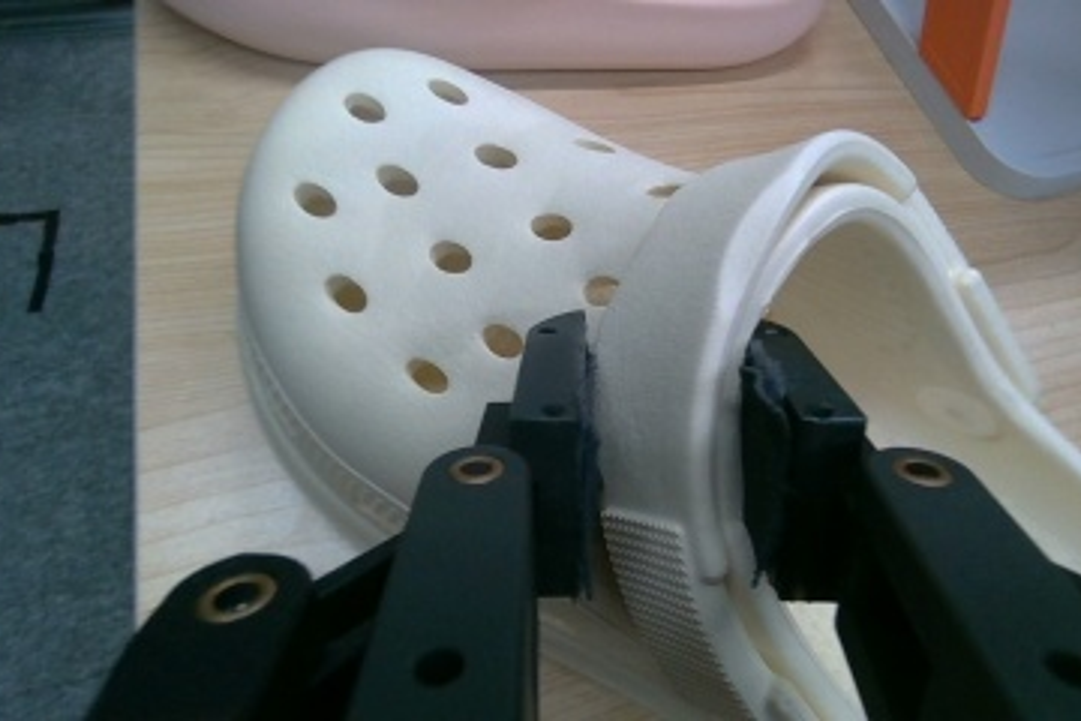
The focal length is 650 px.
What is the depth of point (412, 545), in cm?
6.2
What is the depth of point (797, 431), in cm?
7.6
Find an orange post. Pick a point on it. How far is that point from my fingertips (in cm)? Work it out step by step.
Where the fingertips would meet: pixel (649, 372), depth: about 11.2 cm
Orange post: pixel (968, 55), depth: about 23.2 cm
Forward = object depth - fingertip depth = 23.2 - 11.2 = 12.0 cm
Right of the fingertips: about 12.5 cm
Down from the fingertips: about -11.1 cm
Distance = sqrt(forward^2 + right^2 + down^2) = sqrt(12.0^2 + 12.5^2 + (-11.1)^2) = 20.6 cm
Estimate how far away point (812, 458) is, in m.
0.076
